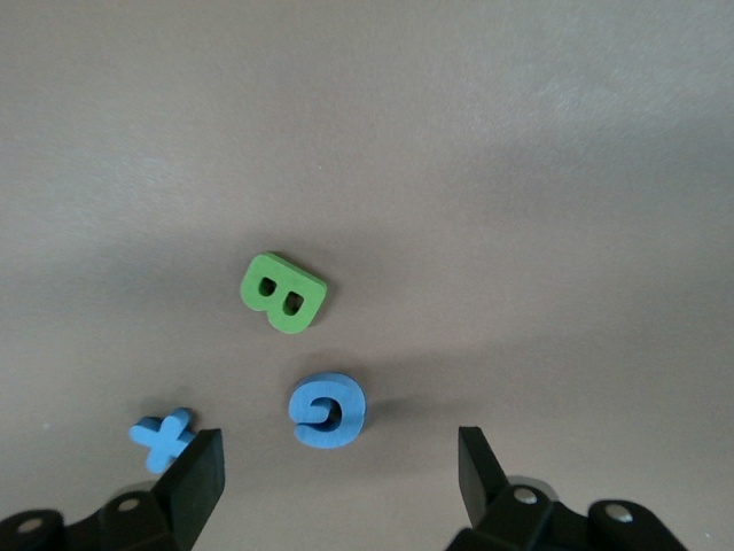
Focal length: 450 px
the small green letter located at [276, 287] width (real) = 1.2 in
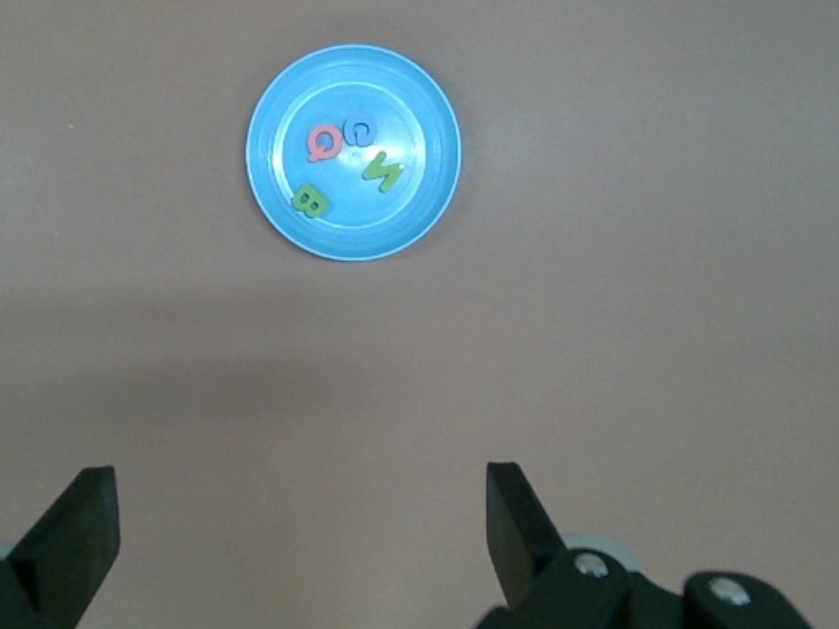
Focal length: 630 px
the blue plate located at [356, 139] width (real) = 7.7 in
